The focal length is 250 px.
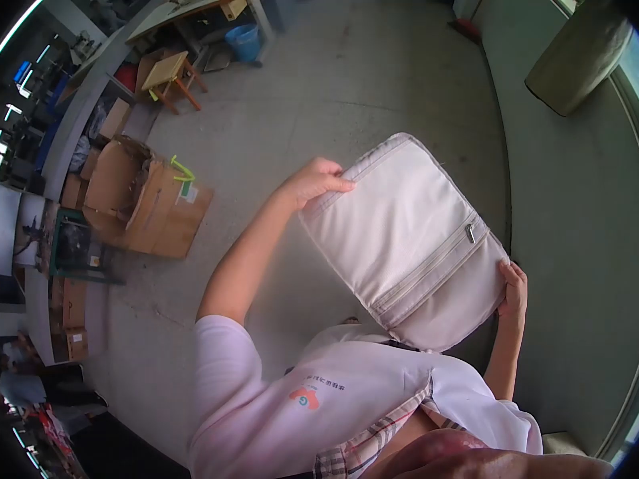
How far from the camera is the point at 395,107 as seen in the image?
138.2 centimetres

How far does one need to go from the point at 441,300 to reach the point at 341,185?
0.836ft

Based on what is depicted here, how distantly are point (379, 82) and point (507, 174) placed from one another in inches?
41.12

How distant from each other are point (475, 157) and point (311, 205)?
56.68 inches

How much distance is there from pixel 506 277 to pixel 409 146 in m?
0.30

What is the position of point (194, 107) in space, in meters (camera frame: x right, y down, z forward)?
(-1.038, -1.094, 1.634)

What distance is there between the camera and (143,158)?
1.23 meters

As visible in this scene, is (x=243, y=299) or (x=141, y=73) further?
(x=141, y=73)

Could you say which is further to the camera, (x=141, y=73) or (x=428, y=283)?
(x=141, y=73)

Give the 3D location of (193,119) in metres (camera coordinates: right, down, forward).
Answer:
(-1.058, -1.001, 1.682)

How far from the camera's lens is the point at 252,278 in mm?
322

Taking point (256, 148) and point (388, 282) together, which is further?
point (256, 148)

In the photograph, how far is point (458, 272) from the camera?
0.38 metres

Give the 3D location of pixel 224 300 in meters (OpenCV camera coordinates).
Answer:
(-0.126, 0.081, 0.302)

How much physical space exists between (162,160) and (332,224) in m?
1.04

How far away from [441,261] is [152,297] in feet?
6.14

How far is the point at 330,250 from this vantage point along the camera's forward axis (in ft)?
1.26

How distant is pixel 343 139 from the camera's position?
4.625 ft

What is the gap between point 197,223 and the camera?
1.42 m

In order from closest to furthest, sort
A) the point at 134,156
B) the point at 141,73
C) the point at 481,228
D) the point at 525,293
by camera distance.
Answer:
the point at 525,293 < the point at 481,228 < the point at 134,156 < the point at 141,73

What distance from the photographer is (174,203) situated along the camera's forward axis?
113.3cm

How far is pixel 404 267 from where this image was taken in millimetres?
398

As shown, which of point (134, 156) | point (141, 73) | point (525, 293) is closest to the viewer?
point (525, 293)
